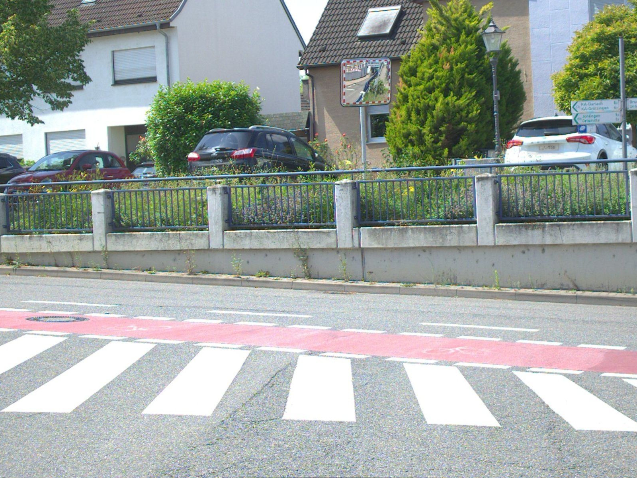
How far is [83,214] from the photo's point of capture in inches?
1062

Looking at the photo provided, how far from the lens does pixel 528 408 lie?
1055 cm

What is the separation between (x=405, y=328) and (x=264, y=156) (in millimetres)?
11887

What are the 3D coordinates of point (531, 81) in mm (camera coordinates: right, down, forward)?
(6403, -4716, 40971)

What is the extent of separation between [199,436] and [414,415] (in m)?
1.86

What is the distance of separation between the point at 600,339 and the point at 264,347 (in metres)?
4.26

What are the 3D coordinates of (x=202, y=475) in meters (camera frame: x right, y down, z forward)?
(-0.63, 1.29, 7.47)

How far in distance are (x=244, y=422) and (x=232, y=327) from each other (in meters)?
6.89

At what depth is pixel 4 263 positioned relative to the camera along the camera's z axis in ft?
89.6

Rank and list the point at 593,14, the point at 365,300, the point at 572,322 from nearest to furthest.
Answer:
the point at 572,322 < the point at 365,300 < the point at 593,14

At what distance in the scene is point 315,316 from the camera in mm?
17979

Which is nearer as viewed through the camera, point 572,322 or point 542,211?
point 572,322

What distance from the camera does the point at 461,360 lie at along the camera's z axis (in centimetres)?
1363

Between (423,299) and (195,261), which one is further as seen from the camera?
(195,261)

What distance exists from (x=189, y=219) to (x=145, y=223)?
849 millimetres

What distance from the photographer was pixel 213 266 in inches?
990

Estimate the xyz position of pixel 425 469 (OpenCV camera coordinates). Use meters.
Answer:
(0.61, 1.31, 7.81)

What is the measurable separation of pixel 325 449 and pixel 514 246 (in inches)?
578

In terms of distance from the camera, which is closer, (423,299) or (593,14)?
(423,299)

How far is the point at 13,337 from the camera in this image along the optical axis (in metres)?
14.5

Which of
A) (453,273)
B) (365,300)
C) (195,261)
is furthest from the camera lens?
(195,261)

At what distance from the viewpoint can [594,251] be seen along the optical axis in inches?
875

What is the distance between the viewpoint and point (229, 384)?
443 inches
